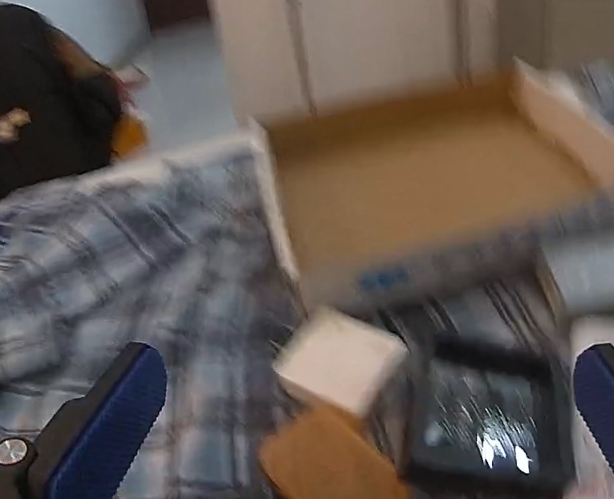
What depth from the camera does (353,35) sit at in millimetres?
1543

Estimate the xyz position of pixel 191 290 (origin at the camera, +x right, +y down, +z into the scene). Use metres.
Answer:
(-0.075, 0.027, 0.312)

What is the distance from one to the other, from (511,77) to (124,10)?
13.256 feet

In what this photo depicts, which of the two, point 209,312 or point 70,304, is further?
point 70,304

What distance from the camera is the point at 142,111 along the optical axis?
2.665 m

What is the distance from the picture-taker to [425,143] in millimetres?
398

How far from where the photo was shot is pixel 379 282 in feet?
0.863

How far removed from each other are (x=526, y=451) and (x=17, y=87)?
143.4cm

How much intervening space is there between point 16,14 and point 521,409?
1.485 m

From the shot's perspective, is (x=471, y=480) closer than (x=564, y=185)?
Yes

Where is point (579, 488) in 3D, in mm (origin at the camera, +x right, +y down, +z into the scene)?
(105, 100, 159)

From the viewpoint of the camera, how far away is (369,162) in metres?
0.392

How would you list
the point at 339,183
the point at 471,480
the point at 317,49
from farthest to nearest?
the point at 317,49, the point at 339,183, the point at 471,480

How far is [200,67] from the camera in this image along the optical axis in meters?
3.101

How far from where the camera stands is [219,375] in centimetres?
25.5

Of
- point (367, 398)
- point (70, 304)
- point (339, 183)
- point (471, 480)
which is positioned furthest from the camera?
point (339, 183)

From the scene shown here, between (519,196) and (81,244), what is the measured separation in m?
0.333

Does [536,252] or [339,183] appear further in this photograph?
[339,183]

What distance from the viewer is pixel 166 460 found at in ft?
0.725

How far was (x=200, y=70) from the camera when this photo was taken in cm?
307.0

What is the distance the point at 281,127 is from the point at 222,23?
1.328 meters

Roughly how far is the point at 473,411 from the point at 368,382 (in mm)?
51

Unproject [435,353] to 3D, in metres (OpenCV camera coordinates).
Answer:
(0.055, 0.046, 0.208)
